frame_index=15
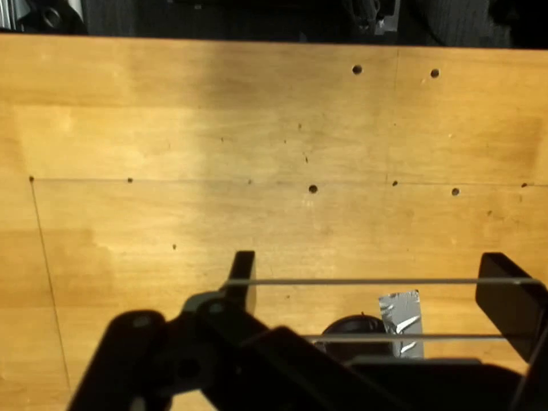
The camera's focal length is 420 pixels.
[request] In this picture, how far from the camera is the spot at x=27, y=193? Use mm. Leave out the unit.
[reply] 423
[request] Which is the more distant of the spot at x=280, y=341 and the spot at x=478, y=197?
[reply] spot at x=478, y=197
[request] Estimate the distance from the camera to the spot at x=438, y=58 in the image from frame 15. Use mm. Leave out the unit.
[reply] 392
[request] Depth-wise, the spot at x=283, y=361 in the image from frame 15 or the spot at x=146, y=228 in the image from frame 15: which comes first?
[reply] spot at x=283, y=361 in the image from frame 15
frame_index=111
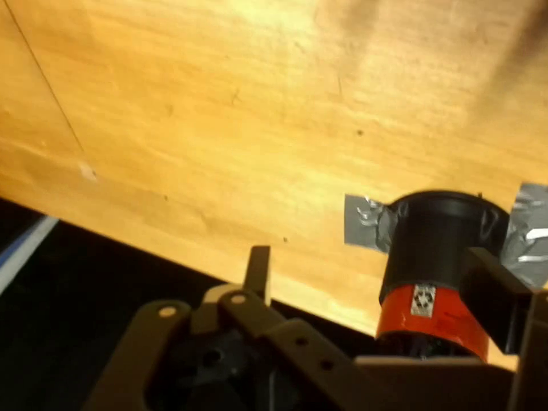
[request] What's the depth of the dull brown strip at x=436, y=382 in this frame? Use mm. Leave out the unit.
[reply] 88
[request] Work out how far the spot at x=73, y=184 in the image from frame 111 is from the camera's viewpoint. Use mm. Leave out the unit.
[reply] 522
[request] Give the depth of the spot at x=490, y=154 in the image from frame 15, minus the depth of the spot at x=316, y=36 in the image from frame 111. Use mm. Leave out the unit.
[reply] 177
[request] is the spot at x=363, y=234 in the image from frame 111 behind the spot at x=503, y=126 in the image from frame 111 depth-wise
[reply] Yes
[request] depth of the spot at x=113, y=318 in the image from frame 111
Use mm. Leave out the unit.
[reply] 764
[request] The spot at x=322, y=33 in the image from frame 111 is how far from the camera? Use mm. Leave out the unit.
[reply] 241
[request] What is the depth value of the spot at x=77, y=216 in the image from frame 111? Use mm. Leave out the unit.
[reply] 596
